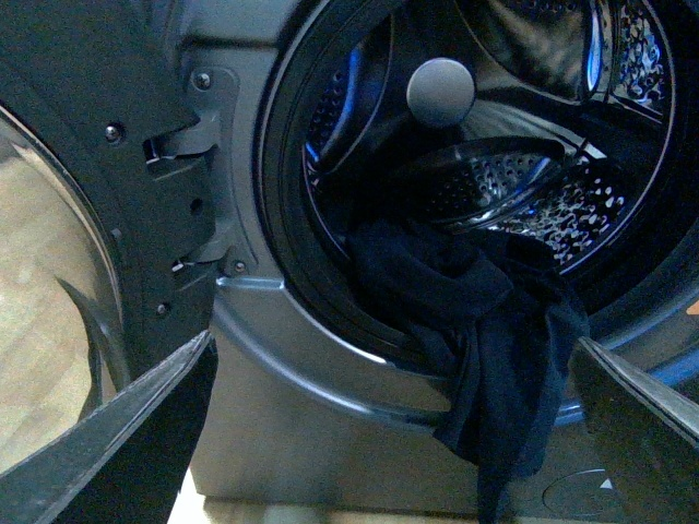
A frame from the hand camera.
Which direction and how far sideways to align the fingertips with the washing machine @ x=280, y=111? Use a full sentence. The side offset from the fingertips to the washing machine @ x=280, y=111 works out to 5.5 centimeters left.
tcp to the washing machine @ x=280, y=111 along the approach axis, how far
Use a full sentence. Along the tool axis, the washing machine @ x=280, y=111 sits beyond the tool tip by 22.2 centimeters.
